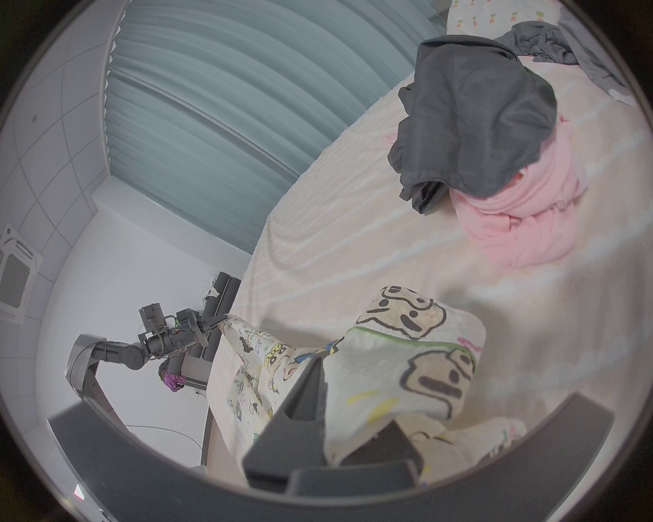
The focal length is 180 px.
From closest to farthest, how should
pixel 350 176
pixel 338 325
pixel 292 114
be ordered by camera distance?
pixel 338 325 < pixel 350 176 < pixel 292 114

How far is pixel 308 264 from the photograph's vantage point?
41.0 centimetres

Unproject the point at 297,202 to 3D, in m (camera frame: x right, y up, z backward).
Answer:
(-0.143, 0.287, -0.838)

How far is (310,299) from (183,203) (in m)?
2.38

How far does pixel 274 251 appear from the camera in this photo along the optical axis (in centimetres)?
71.4

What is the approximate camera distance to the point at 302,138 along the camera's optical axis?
3.807 ft

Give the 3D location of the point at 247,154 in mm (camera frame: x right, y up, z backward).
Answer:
(-671, 908, -1290)

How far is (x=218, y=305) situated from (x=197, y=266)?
0.59 m

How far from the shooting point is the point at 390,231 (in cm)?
24.6

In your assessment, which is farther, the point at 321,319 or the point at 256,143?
the point at 256,143

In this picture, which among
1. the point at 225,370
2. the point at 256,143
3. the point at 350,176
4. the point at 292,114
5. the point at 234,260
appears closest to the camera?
the point at 350,176

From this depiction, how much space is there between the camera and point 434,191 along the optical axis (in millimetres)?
165

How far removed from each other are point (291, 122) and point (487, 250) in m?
1.43

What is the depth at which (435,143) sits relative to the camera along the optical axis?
109 mm

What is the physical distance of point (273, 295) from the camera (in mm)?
505

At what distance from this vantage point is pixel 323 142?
1170 millimetres

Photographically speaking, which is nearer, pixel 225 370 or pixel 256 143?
pixel 225 370

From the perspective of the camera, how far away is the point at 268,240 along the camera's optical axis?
910 millimetres

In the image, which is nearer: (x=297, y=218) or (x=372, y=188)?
(x=372, y=188)

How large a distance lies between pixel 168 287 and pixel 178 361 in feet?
3.08

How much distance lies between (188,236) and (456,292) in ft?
8.99

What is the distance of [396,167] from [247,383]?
0.53m

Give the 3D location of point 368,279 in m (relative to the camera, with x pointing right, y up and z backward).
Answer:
(0.058, -0.026, -0.236)
